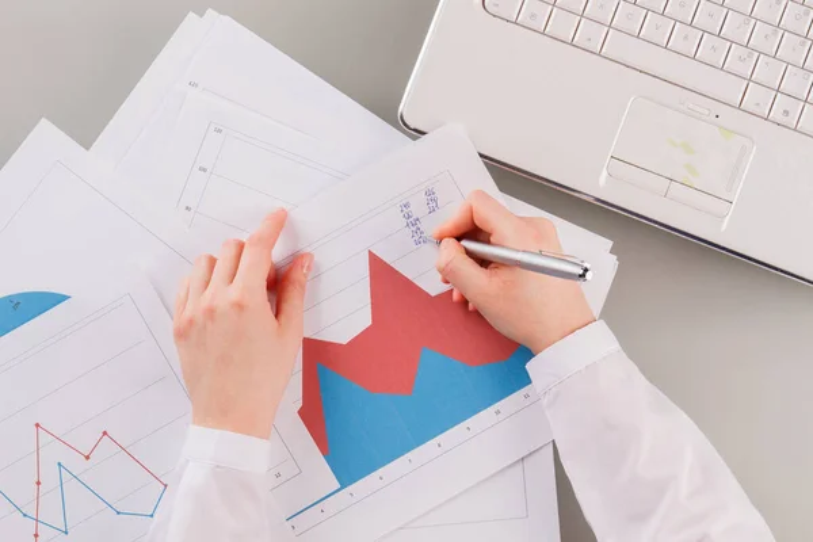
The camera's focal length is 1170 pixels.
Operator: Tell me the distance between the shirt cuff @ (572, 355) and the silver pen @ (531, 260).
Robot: 9.8 centimeters.
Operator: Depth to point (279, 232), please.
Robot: 78.4 centimeters.
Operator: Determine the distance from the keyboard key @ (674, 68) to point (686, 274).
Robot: 14.8 centimeters.
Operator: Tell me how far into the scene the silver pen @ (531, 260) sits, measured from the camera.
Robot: 69.8 centimeters.
